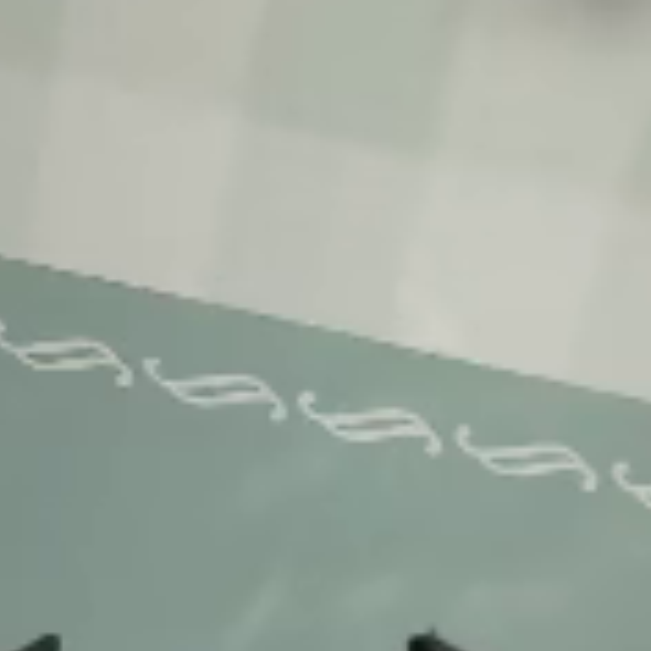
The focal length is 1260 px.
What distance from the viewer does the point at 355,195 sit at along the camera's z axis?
0.890 feet

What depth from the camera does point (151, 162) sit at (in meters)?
0.27

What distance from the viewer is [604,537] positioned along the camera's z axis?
28.8 centimetres

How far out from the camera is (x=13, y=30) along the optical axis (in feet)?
0.87

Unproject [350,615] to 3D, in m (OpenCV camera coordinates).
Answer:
(0.006, 0.068, 0.295)

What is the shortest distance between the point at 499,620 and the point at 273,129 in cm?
12.4

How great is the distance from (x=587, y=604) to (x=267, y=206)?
0.12 metres

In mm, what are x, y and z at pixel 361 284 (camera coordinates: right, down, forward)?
(8, -9, 276)

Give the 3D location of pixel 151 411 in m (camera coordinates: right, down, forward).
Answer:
(-0.039, 0.019, 0.285)

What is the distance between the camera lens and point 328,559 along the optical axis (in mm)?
292

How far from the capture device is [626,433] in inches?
11.09

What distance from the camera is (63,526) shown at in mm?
293

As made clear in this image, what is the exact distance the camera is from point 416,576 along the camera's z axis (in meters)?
0.29

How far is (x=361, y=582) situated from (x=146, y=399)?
6.6 centimetres

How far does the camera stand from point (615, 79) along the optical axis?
263 millimetres

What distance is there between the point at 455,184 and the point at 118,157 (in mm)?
71

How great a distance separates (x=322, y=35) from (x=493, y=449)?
0.10 meters

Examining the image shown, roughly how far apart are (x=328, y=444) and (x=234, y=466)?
0.02 m
